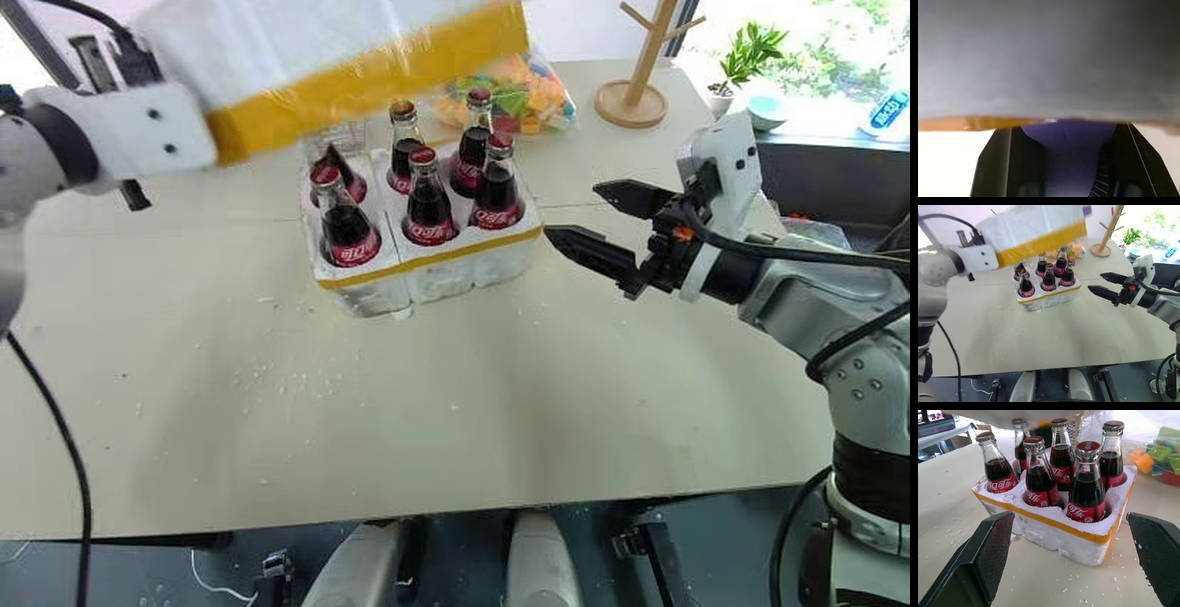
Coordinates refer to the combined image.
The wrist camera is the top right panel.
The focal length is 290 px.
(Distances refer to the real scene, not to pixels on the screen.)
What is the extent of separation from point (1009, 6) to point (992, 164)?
3.6cm

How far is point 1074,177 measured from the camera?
0.076 meters

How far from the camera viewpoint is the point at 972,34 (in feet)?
0.162

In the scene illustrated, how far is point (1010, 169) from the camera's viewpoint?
65 mm

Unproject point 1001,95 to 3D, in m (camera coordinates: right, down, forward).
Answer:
(-0.009, -0.001, 0.056)

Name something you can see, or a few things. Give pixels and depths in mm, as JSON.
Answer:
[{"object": "box", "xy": [1018, 5], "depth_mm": 51}]

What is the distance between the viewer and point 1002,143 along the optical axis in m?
0.069

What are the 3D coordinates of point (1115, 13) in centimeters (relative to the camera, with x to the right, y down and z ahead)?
(1.2, -1.5, 4.9)

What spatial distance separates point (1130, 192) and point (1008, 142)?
1.17 inches

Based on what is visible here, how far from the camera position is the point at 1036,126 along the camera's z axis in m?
0.066

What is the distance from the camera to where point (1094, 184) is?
3.06 inches

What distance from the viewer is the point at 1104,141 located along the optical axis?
0.230 feet

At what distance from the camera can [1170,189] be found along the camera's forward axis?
64mm

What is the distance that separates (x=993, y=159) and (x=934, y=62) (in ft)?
0.090
